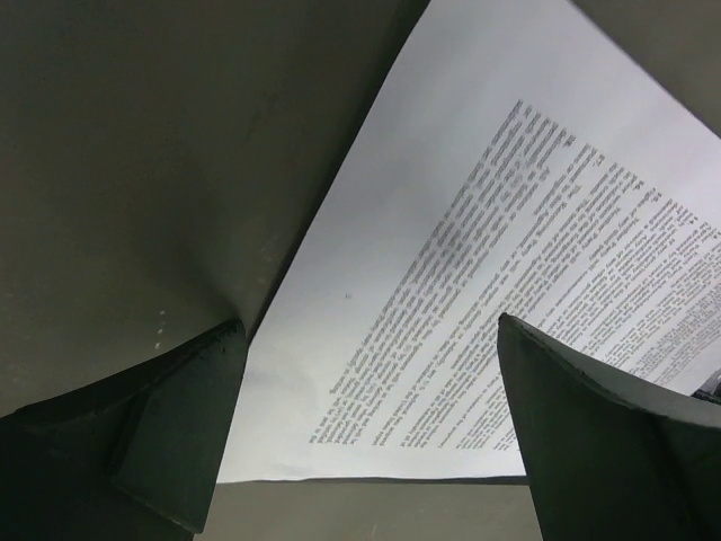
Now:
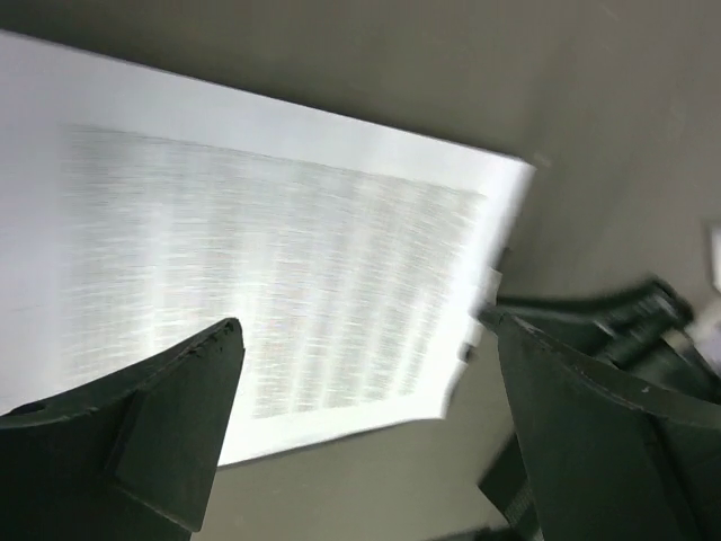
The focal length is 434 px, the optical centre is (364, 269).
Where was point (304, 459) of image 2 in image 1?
[450, 490]
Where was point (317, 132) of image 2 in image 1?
[703, 156]
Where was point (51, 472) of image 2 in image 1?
on the gripper
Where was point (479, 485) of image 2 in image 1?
out of view
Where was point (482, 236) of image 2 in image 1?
out of view
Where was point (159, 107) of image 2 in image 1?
[602, 67]
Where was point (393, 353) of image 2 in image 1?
hidden
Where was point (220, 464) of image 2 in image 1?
[388, 477]
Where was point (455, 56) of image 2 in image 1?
out of view
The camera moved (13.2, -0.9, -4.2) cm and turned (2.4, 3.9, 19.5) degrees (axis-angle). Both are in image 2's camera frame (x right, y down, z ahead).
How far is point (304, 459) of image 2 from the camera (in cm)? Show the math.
In image 1: (450, 490)
Lens distortion: small
With the camera's turn undone = (450, 490) rotated by (-2.4, -3.9, -19.5) degrees = (493, 472)
Parallax in x = 493 - 304 = 189 px
Pixels from centre = 493 - 364 = 129 px
Depth = (focal length * move right - pixels from centre * move ahead) / parallax = (434 * 13.2 - 129 * (-4.2)) / 189 = (5728.8 - (-541.8)) / 189 = 6270.6 / 189 = 33.2 cm
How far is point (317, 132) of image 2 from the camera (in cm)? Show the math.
In image 1: (703, 156)
Lens distortion: too large to triangulate
Estimated depth ≈ 22.8 cm
